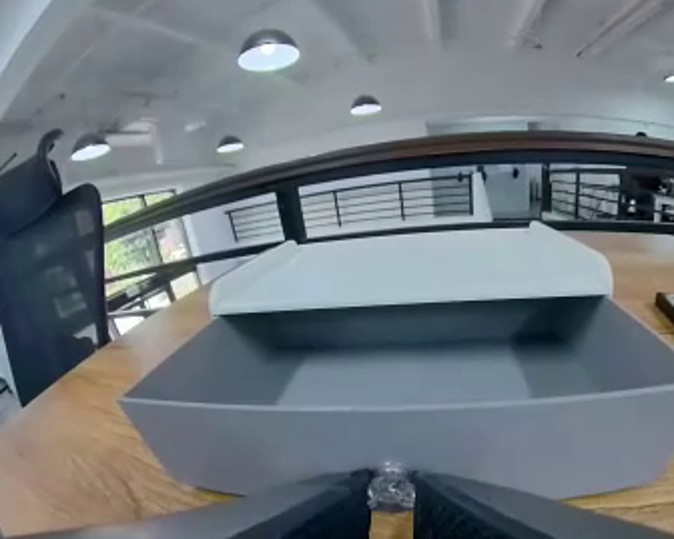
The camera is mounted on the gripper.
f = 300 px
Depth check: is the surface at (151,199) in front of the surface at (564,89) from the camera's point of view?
No.
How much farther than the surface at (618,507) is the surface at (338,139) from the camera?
604cm.
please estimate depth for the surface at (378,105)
491cm.
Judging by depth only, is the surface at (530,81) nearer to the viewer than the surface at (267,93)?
Yes.
